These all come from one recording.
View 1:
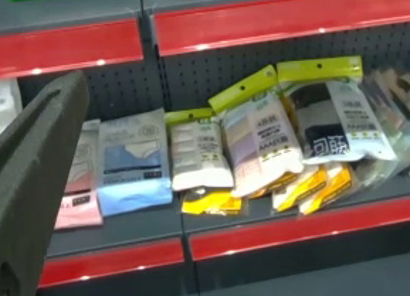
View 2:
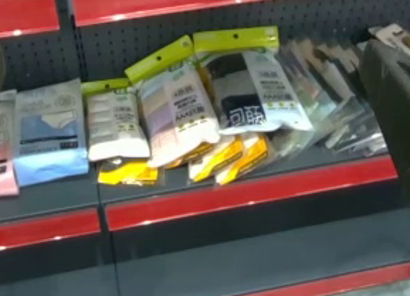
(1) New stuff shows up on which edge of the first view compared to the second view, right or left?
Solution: left
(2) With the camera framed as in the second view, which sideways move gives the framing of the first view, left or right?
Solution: left
